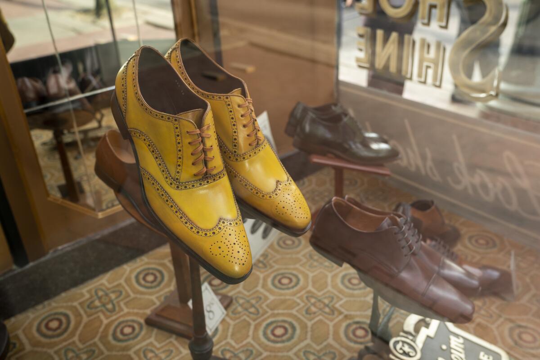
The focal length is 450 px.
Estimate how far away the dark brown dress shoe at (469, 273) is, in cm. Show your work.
Edge pixels: (424, 242), (514, 259)
True span across the line of sight ≈ 22.5 cm
Span in the image = sqrt((514 - 424)^2 + (259 - 242)^2) = 92 px
Distance = focal length * true span / span in the image = 450 * 22.5 / 92 = 110.1 cm
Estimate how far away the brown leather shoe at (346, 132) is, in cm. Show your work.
Edge pixels: (285, 128), (398, 151)
True span across the line of sight ≈ 33.9 cm
Span in the image = sqrt((398 - 285)^2 + (151 - 128)^2) = 115 px
Distance = focal length * true span / span in the image = 450 * 33.9 / 115 = 132.7 cm
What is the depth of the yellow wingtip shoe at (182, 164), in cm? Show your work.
Edge pixels: (143, 46), (228, 283)
True span across the line of sight ≈ 39.9 cm
Span in the image = sqrt((228 - 143)^2 + (283 - 46)^2) = 252 px
Distance = focal length * true span / span in the image = 450 * 39.9 / 252 = 71.2 cm
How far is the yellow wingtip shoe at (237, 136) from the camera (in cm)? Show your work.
Edge pixels: (187, 38), (289, 234)
True span across the line of sight ≈ 37.2 cm
Span in the image = sqrt((289 - 187)^2 + (234 - 38)^2) = 221 px
Distance = focal length * true span / span in the image = 450 * 37.2 / 221 = 75.7 cm
